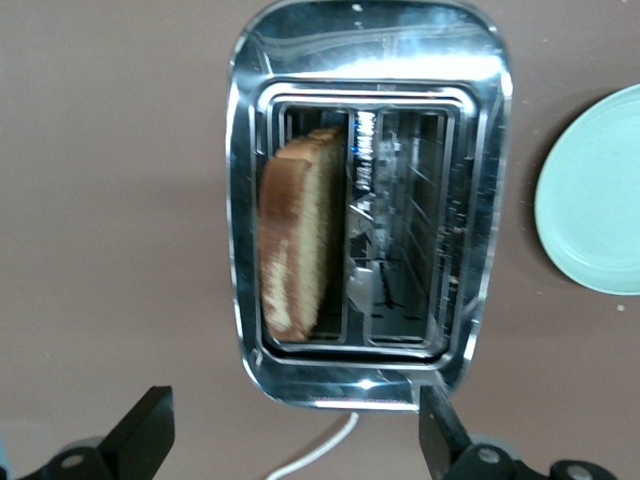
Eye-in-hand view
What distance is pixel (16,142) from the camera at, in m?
0.418 meters.

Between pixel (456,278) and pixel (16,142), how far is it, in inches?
17.3 inches.

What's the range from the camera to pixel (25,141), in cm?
41.7 centimeters.

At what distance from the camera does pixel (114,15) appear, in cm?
37.8 centimeters.

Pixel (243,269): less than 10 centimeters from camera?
No.

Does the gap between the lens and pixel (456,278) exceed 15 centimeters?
Yes.

